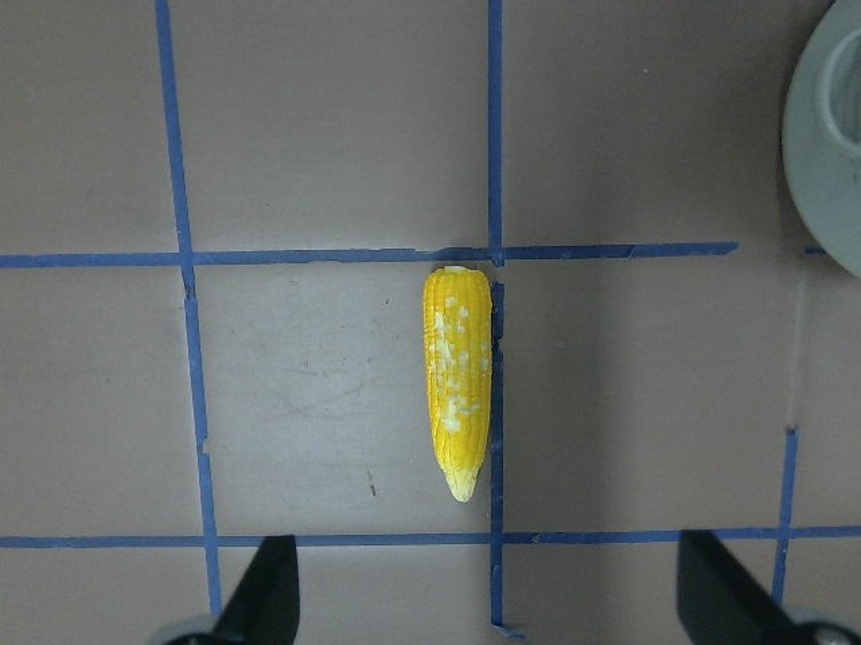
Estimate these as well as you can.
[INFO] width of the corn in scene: 0.046 m
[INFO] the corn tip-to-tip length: 0.177 m
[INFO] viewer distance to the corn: 0.432 m
